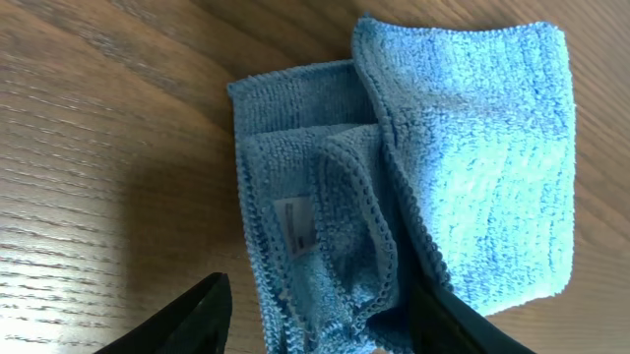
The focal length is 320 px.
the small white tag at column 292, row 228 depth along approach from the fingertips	0.4 in
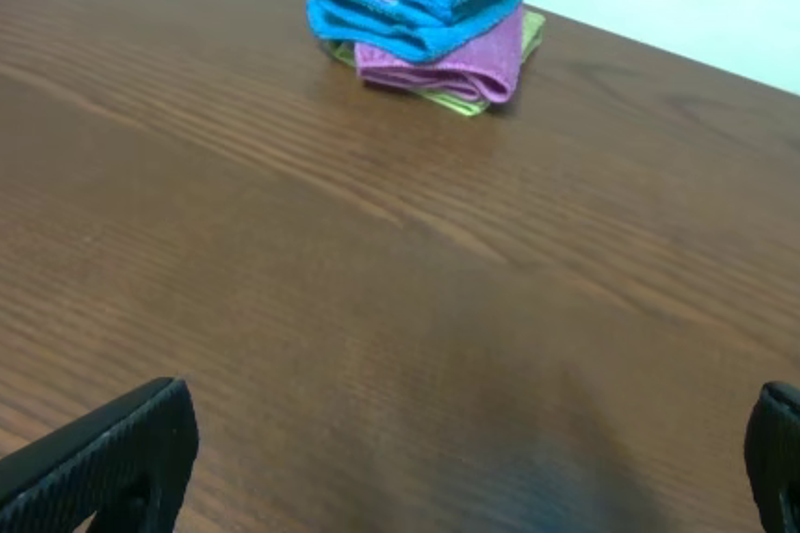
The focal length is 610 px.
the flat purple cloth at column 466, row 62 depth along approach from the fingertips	12.8 in
